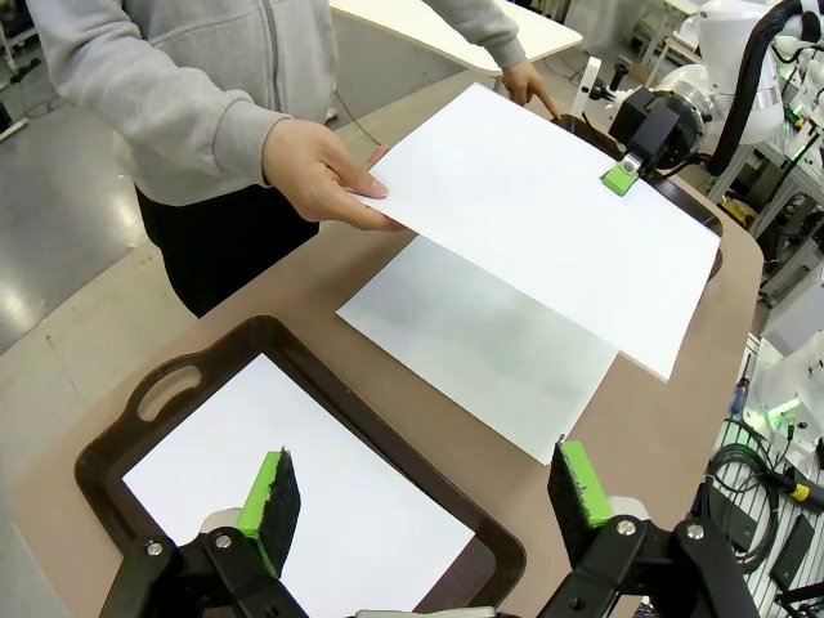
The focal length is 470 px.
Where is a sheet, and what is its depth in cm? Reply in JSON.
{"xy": [524, 370], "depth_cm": 53.9}
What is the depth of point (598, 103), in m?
2.772
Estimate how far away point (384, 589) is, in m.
0.382
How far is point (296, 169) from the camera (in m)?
0.355
